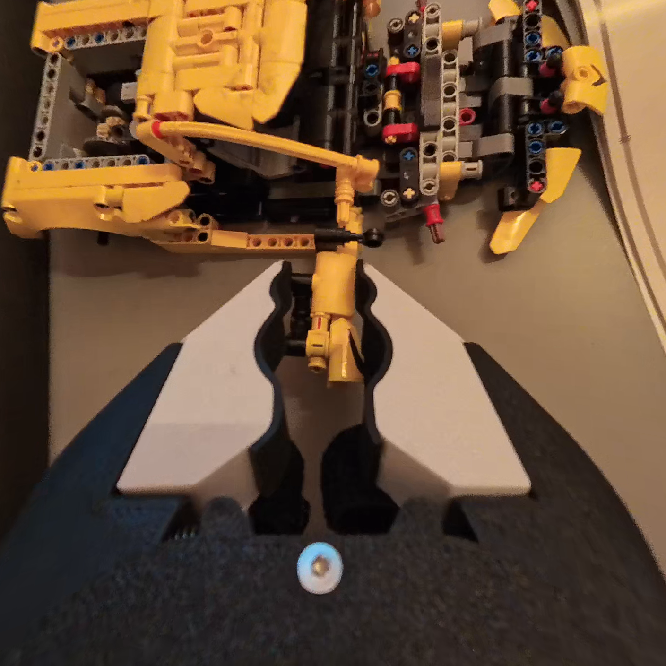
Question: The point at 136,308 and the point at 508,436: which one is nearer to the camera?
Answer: point at 508,436

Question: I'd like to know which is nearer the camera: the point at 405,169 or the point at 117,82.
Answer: point at 405,169

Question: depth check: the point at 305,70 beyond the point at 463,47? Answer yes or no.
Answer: no

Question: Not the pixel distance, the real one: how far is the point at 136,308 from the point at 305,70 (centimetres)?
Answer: 14.3

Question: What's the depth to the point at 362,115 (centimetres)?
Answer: 15.7

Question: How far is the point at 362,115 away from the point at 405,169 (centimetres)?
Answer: 3.4

